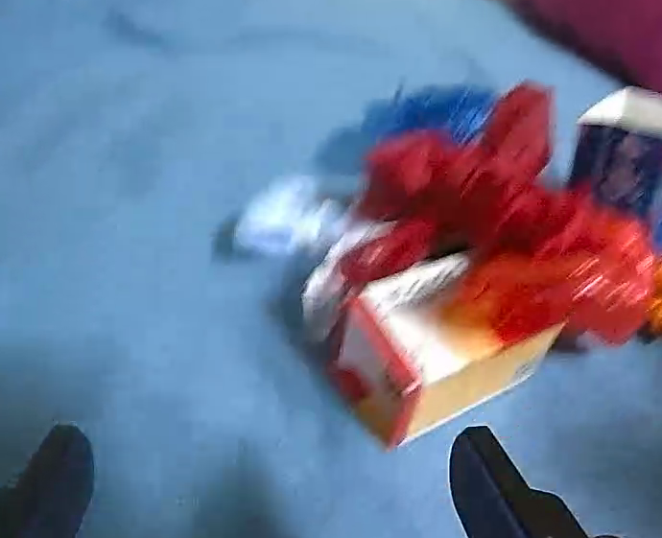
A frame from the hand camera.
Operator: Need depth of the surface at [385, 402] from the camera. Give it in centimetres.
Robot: 22.0 cm from the camera.
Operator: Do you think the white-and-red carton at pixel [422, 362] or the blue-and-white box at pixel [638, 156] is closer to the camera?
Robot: The white-and-red carton is closest.
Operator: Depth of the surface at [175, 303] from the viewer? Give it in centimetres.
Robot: Its depth is about 27.4 cm.
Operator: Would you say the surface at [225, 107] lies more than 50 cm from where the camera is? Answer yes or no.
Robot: No.
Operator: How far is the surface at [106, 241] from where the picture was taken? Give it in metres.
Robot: Maybe 0.298 m.
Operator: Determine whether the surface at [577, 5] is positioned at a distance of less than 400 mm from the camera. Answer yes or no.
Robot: No.
